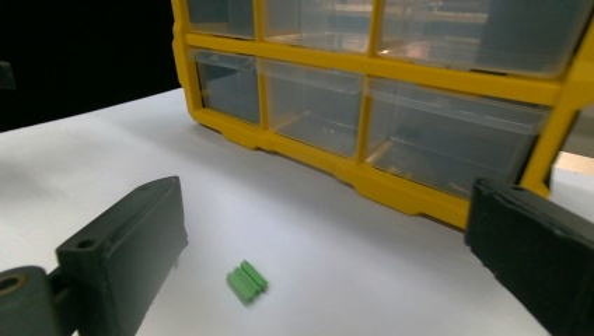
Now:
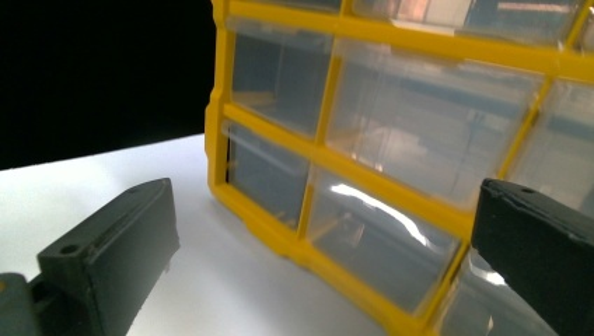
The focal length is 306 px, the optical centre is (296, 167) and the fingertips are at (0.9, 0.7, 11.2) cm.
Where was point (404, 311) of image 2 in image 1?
[345, 156]
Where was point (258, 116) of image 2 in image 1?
[212, 35]
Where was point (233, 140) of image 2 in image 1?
[198, 64]
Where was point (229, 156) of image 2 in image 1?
[200, 85]
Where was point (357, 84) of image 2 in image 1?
out of view
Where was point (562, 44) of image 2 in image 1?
out of view
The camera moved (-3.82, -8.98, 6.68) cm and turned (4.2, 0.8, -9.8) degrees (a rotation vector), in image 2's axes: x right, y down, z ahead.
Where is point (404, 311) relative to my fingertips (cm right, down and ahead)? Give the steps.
Match in image 1: (345, 156)
Lens distortion: small
Without the rotation = (345, 156) rotated by (-4.2, -0.8, 9.8) degrees = (340, 186)
Disparity in y = 186 - 311 = -125 px
Pixels from centre = 186 - 167 = 19 px
Depth = (focal length · move down - pixels from centre · move ahead) / disparity = (306 · (-8.98) - 19 · 6.68) / (-125) = (-2747.88 - 126.92) / (-125) = -2874.8 / (-125) = 23.0 cm
Right of the camera ≈ 8.2 cm
Down from the camera ≈ 11.0 cm
Offset = (right, down, depth) - fingertips = (8.2, 11.0, 23.0) - (0.9, 0.7, 11.2) = (7.3, 10.3, 11.8) cm
If I closed now, would that point be between the fingertips? no
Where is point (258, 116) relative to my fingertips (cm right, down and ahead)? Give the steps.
Match in image 1: (212, 35)
Lens distortion: small
Without the rotation = (212, 35) rotated by (-4.2, -0.8, 9.8) degrees = (231, 48)
Disparity in y = 48 - 116 = -68 px
Pixels from centre = 48 - 167 = -119 px
Depth = (focal length · move down - pixels from centre · move ahead) / disparity = (306 · (-8.98) - (-119) · 6.68) / (-68) = (-2747.88 - (-794.92)) / (-68) = -1952.96 / (-68) = 28.7 cm
Right of the camera = (x - centre x) · depth / focal length = (258 - 296) · 28.7 / 306 = -3.6 cm
Down from the camera = (y - centre y) · depth / focal length = (116 - 167) · 28.7 / 306 = -4.8 cm
Offset = (right, down, depth) - fingertips = (-3.6, -4.8, 28.7) - (0.9, 0.7, 11.2) = (-4.5, -5.5, 17.5) cm
If I closed now, would that point be between the fingertips? no
